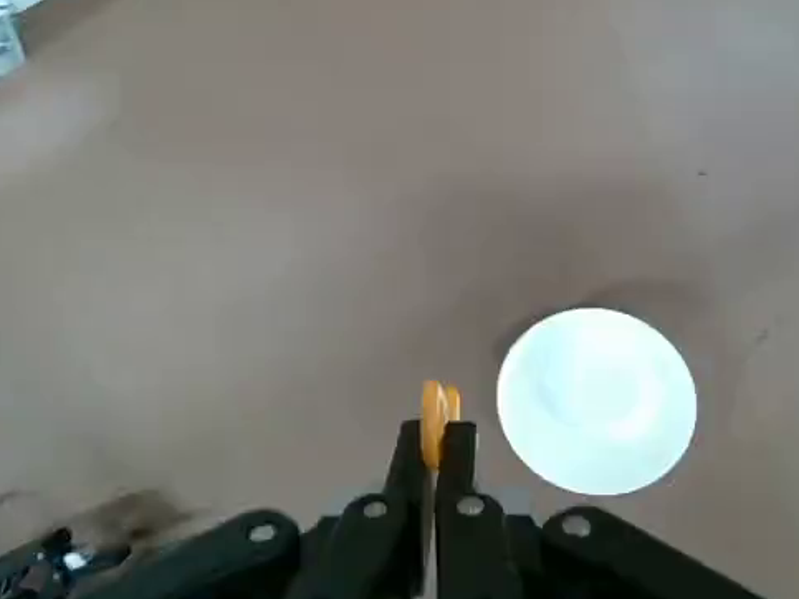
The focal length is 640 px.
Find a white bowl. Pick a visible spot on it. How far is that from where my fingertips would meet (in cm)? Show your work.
Where the fingertips would meet: at (443, 449), depth: about 15.6 cm
White bowl: at (596, 388), depth: about 42.6 cm
Forward = object depth - fingertip depth = 42.6 - 15.6 = 27.0 cm
Right of the fingertips: about 8.7 cm
Down from the fingertips: about 5.4 cm
Straight-line distance = sqrt(forward^2 + right^2 + down^2) = sqrt(27.0^2 + 8.7^2 + 5.4^2) = 28.9 cm
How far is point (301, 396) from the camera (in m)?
0.48
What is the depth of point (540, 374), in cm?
42.4
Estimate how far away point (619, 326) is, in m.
0.40
